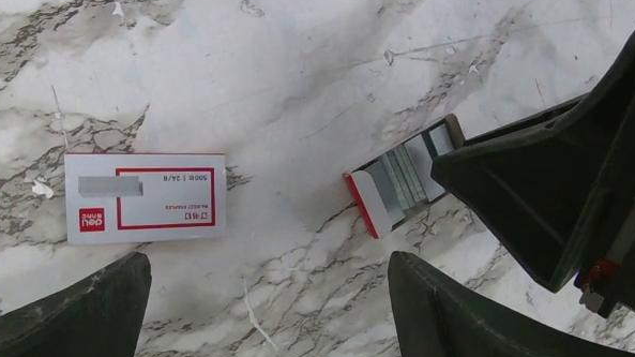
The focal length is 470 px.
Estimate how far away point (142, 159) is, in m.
0.20
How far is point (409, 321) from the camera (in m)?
0.13
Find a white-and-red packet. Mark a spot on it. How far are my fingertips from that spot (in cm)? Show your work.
Where the fingertips would meet: pixel (270, 262), depth: about 14.9 cm
White-and-red packet: pixel (146, 191), depth: about 20.4 cm
Ahead = object depth - fingertip depth = 20.4 - 14.9 = 5.5 cm
Right of the fingertips: about -5.8 cm
Down from the fingertips: about -2.4 cm
Straight-line distance = sqrt(ahead^2 + right^2 + down^2) = sqrt(5.5^2 + (-5.8)^2 + (-2.4)^2) = 8.3 cm
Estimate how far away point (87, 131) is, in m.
0.20
